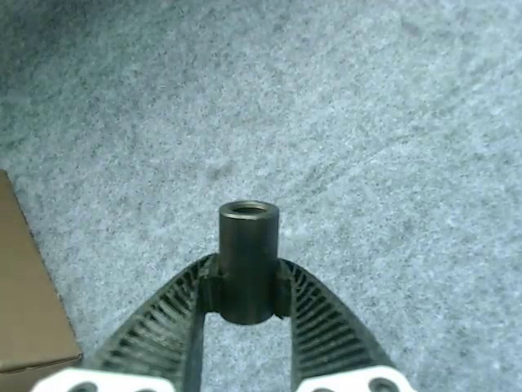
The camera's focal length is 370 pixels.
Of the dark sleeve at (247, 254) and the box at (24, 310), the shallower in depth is the dark sleeve.
